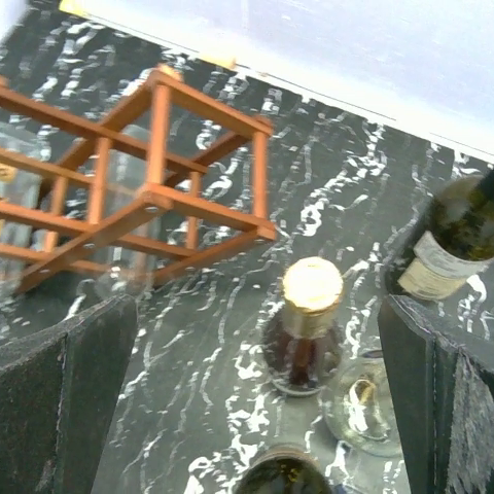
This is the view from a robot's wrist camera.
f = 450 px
[request] Splitting the photo down the middle, which half would be wrong to throw away if the wine bottle at (467,225) is needed, left or right?
[reply] Right.
[request] If the image gets a direction arrow showing which way the wine bottle at (467,225) must move to reach the gripper, does it point left or right?
[reply] Left.
